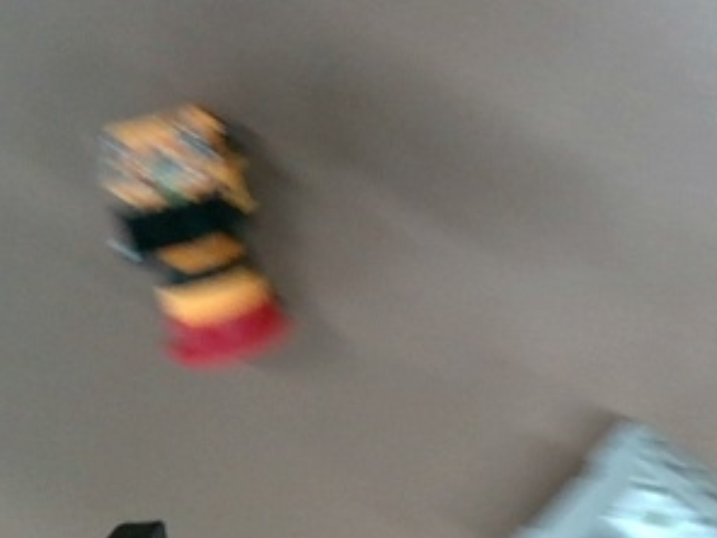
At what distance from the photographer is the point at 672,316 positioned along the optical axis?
0.298m

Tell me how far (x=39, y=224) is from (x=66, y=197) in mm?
14

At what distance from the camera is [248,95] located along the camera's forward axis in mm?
303

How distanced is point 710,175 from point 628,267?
0.040 meters

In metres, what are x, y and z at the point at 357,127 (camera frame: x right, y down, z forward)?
(0.000, -0.045, 0.299)

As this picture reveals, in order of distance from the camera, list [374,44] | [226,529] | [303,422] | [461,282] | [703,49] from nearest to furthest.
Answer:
[703,49]
[374,44]
[461,282]
[303,422]
[226,529]

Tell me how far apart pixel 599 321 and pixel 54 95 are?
0.630 feet

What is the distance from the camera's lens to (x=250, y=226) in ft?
1.044

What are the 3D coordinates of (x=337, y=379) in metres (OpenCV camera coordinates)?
(-0.006, 0.037, 0.333)

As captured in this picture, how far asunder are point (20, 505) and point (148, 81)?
0.569 feet

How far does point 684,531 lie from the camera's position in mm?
277

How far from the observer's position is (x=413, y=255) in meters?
0.310

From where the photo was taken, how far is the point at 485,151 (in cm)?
29.2

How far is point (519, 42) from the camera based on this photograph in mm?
278

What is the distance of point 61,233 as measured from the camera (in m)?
0.336

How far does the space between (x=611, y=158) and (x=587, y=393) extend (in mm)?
82

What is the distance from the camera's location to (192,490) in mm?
362

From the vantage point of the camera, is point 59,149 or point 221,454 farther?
point 221,454

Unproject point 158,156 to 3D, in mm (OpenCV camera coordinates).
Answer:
(-58, -34, 288)

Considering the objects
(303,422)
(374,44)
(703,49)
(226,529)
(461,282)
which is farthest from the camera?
(226,529)

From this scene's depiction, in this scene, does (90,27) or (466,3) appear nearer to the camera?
(466,3)

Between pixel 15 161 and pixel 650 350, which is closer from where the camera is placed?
pixel 650 350

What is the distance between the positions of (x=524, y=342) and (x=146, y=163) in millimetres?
132
